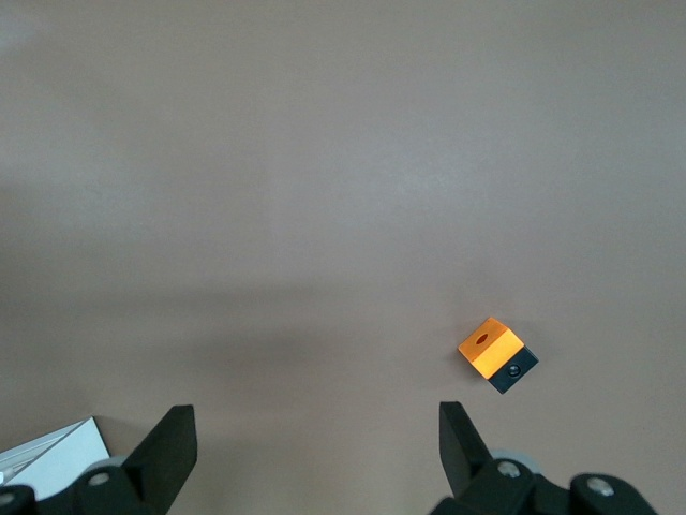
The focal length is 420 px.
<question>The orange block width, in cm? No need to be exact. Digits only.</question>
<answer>7</answer>
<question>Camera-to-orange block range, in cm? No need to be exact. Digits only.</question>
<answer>57</answer>
